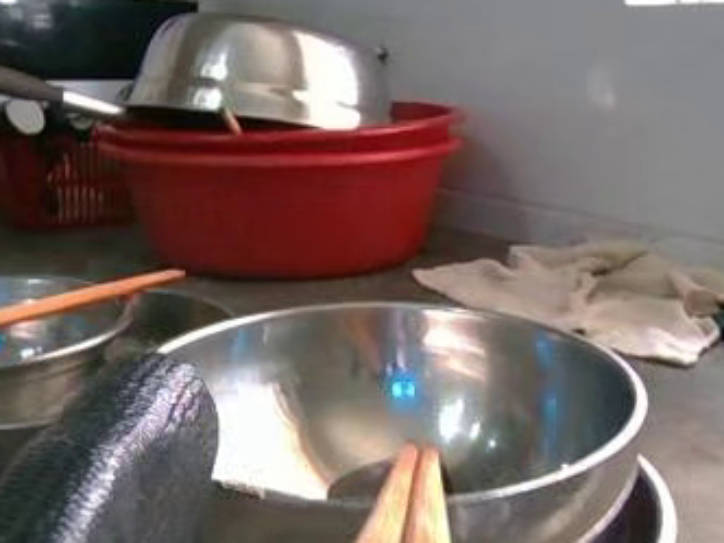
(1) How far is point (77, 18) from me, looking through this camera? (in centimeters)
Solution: Looks like 99.5 centimeters.
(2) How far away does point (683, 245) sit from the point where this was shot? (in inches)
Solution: Approximately 24.3 inches.
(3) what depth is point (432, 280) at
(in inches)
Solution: 24.4 inches or so.
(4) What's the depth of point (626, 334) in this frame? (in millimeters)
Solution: Around 496 millimeters.
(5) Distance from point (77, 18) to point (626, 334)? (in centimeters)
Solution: About 74.9 centimeters apart.
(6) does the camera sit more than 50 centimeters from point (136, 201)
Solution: Yep
